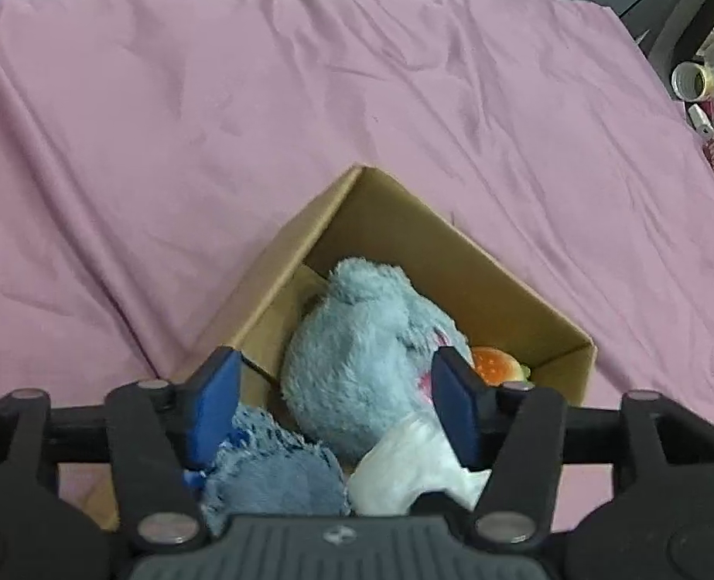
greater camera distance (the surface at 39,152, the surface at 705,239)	The surface at 705,239
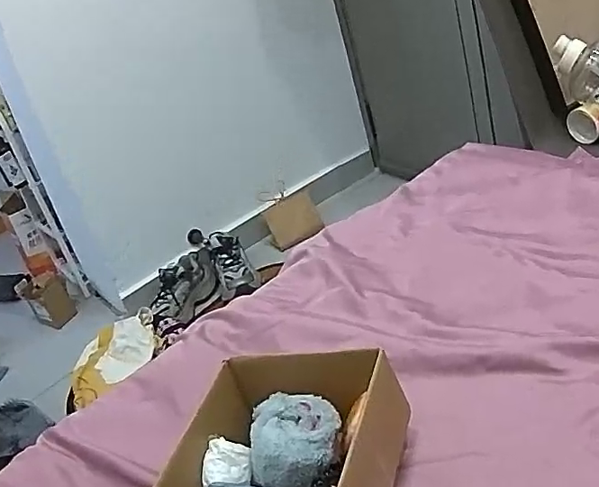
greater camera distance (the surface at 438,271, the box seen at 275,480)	The surface at 438,271
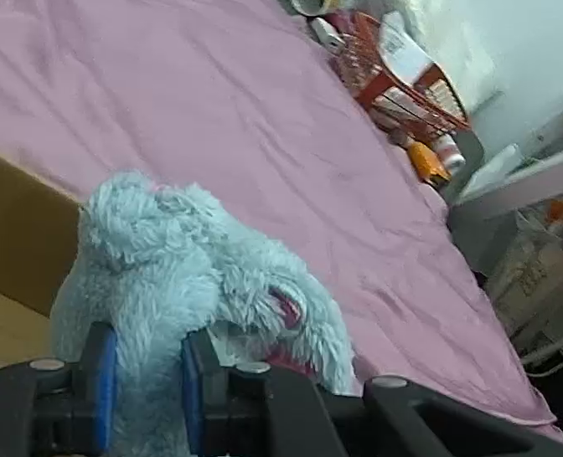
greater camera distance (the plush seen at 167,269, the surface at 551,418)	The surface at 551,418
